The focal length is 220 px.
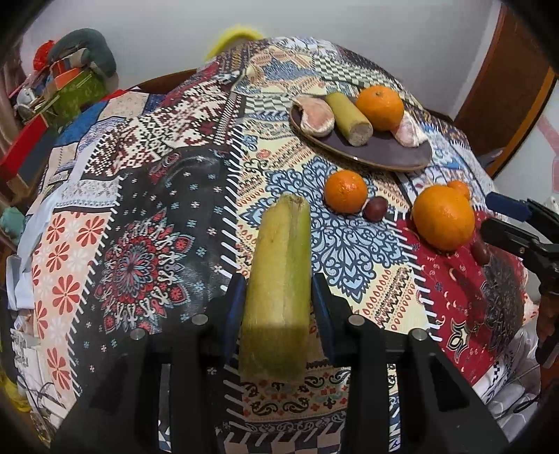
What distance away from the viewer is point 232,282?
106 millimetres

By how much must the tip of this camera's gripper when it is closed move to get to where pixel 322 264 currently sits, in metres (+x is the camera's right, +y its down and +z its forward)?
(0.029, -0.008, 0.013)

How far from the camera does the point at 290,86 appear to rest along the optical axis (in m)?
0.334

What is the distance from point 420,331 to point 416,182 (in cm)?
19.3

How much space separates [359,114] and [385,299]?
202 mm

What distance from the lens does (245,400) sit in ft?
0.292

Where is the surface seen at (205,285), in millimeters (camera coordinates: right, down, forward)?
(-46, 37, 124)

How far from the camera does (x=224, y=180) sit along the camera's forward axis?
17.7 centimetres

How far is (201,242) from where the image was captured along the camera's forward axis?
138mm

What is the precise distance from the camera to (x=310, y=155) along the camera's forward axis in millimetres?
209

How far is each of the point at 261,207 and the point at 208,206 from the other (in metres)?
0.041

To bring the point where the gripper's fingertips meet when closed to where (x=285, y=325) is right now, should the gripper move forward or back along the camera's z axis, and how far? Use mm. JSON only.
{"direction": "back", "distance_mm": 39}

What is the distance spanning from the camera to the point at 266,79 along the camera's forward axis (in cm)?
35.6

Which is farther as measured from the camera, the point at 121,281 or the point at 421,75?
the point at 421,75

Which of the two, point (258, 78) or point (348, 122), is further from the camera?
point (258, 78)

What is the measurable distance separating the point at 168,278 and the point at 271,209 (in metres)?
0.082

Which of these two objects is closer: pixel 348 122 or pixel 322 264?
pixel 322 264

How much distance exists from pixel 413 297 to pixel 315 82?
385mm

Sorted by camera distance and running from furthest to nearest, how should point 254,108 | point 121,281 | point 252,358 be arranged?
point 254,108 → point 121,281 → point 252,358

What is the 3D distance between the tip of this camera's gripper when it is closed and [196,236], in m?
0.064

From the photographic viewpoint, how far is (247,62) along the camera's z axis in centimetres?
34.9

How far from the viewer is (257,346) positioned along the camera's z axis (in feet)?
0.290

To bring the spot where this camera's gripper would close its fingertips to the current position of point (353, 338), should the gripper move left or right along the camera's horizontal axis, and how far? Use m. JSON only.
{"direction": "right", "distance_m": 0.027}

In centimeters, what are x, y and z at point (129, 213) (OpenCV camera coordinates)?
(-14.7, -1.1, 17.2)

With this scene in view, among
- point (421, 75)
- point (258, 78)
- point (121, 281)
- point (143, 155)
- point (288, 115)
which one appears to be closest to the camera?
point (121, 281)

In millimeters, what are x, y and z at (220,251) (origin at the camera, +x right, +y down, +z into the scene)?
(-39, 17, 137)

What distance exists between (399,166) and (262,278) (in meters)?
0.186
